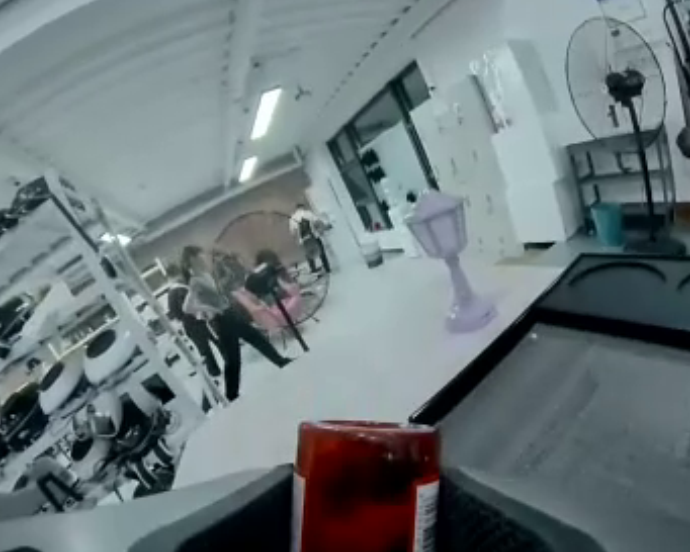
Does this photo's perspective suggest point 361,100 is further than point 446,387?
Yes

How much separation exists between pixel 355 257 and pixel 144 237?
157.89 inches

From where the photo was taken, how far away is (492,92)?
2.408m

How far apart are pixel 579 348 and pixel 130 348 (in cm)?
159.0

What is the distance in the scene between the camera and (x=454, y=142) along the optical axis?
117.65 inches

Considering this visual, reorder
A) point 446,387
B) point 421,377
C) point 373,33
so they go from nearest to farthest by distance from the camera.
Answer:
point 446,387, point 421,377, point 373,33

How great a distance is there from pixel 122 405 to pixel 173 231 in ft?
16.135

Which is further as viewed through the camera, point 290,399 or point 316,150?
point 316,150

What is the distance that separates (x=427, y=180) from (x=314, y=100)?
226.6cm

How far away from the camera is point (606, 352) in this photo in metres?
0.167

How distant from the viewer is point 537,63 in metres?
2.162

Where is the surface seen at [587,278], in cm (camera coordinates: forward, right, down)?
(23.1, 21.8, -0.4)

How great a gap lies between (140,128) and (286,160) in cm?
324.3

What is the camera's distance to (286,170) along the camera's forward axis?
5.886 m

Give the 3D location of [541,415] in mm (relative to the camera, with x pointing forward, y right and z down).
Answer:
(158, 124, 86)

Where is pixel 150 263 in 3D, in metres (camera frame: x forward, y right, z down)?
(5.277, -3.623, -0.300)

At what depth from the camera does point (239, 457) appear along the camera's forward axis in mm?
353

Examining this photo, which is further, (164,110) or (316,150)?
(316,150)

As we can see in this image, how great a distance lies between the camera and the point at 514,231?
284.9 centimetres

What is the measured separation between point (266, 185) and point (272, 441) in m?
5.979

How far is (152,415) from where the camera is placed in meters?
1.300

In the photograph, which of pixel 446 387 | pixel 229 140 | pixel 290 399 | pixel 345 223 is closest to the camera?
pixel 446 387

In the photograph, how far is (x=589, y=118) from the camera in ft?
6.746
